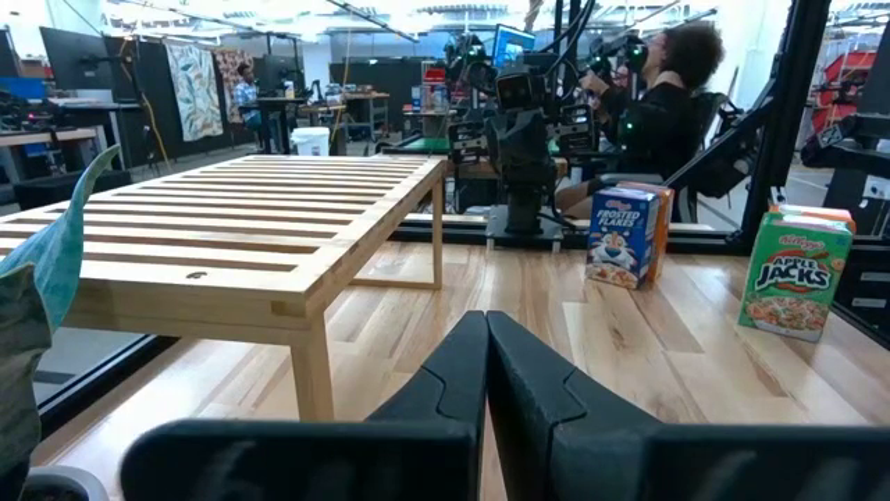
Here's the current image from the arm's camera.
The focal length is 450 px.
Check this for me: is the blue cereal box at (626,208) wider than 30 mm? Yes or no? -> Yes.
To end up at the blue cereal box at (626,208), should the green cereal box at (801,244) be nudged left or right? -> Left.
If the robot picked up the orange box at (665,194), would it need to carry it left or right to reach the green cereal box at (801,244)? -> Right.
